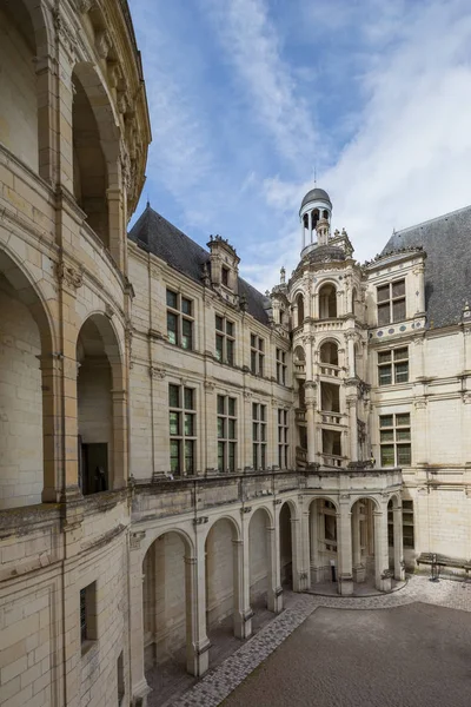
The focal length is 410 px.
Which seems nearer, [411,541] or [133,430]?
[133,430]

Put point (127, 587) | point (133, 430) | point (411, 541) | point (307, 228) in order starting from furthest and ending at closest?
1. point (307, 228)
2. point (411, 541)
3. point (133, 430)
4. point (127, 587)

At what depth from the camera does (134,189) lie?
12.2 metres

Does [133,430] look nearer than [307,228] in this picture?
Yes

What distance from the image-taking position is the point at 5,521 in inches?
184

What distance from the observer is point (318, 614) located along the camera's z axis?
1644 cm

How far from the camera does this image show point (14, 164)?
5.10m

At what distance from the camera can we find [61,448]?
5.75 meters

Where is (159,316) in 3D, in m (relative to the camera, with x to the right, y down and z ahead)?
(-2.64, -1.29, 14.20)

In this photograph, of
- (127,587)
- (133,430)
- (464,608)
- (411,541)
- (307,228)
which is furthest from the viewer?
(307,228)

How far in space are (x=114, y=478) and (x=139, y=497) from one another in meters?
2.82

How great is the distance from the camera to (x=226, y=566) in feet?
56.3

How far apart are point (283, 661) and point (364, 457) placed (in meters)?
11.6

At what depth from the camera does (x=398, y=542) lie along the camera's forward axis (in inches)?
801

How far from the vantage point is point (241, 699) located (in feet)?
36.4

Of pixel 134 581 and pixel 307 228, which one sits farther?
pixel 307 228

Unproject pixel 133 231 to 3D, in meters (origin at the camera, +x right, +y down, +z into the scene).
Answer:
(-4.15, -4.97, 16.64)

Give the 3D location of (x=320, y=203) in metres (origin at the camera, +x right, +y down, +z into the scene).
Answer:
(5.69, -10.01, 27.19)

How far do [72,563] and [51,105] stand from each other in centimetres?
663

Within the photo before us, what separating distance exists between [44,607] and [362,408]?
765 inches

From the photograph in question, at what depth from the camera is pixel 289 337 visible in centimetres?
2328

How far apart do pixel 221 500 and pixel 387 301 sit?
1563 centimetres

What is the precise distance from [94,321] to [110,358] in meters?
1.01
